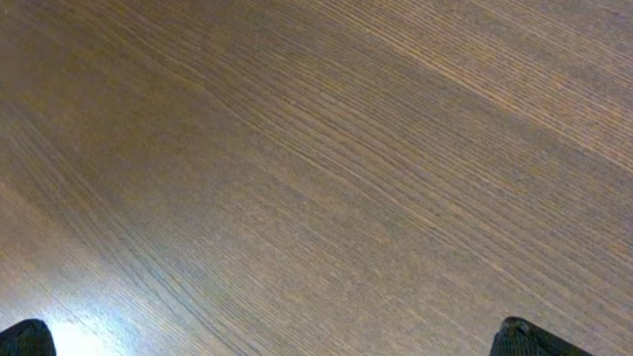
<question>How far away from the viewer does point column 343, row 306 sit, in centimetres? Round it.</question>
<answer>34 centimetres.</answer>
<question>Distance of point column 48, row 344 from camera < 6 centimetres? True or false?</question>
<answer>False.</answer>
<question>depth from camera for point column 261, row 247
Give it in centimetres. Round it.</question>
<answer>36 centimetres.</answer>
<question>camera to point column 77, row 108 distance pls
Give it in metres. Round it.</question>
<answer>0.40 metres.</answer>
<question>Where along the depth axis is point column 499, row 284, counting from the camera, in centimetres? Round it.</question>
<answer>32 centimetres.</answer>
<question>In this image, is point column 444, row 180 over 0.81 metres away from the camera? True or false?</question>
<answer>False.</answer>
